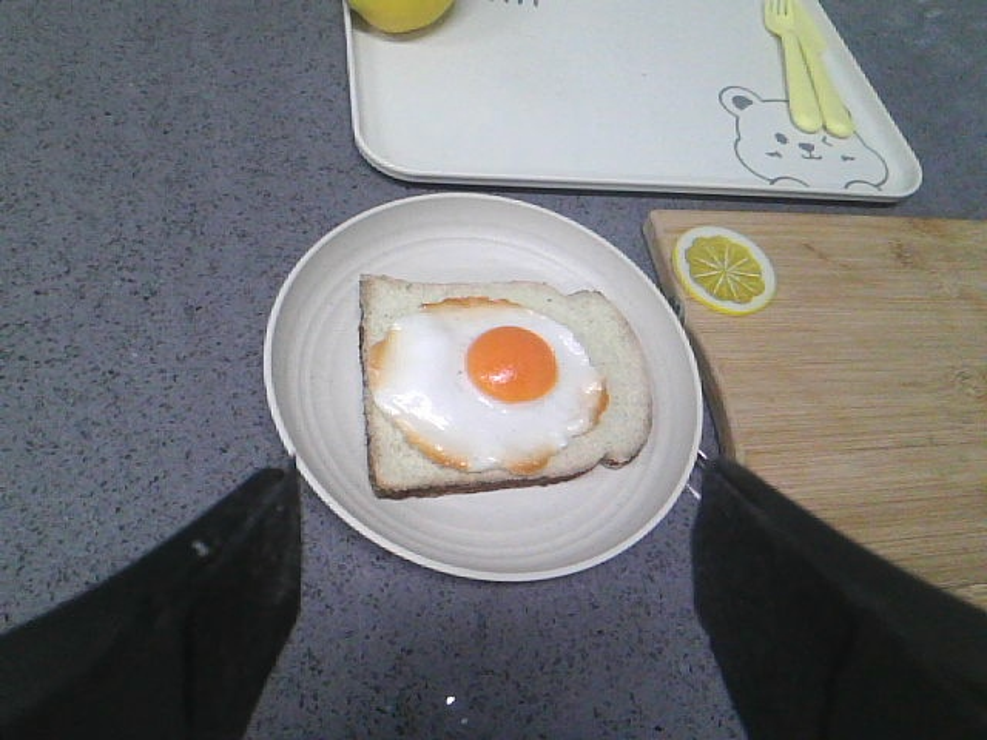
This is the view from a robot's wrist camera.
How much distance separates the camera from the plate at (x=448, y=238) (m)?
0.393 meters
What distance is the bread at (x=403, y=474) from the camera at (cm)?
30.8 centimeters
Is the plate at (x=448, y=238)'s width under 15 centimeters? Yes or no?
no
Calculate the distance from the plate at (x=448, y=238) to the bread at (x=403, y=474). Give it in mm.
137 millimeters
